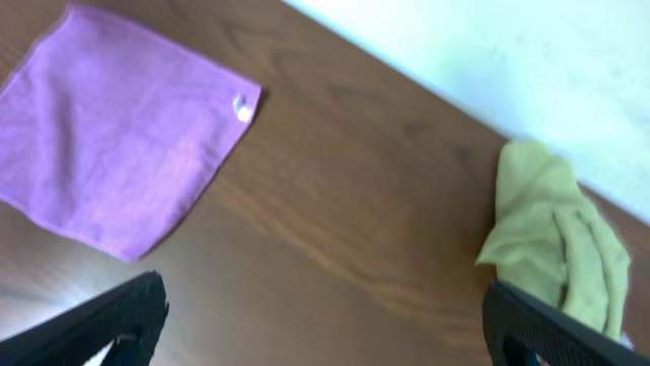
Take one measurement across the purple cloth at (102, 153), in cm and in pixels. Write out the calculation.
True size ≈ 30.1 cm
Endpoints: (63, 235), (160, 37)
Size in the image = √((160 − 63)² + (235 − 37)²) = 220 px
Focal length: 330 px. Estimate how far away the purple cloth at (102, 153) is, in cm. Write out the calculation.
Depth = focal length × true size / size in the image = 330 × 30.1 / 220 = 45.1 cm
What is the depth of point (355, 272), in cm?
44.2
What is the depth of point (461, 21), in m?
0.467
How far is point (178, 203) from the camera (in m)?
0.423
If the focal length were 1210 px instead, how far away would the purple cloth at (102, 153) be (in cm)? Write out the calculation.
Depth = focal length × true size / size in the image = 1210 × 30.1 / 220 = 165.6 cm
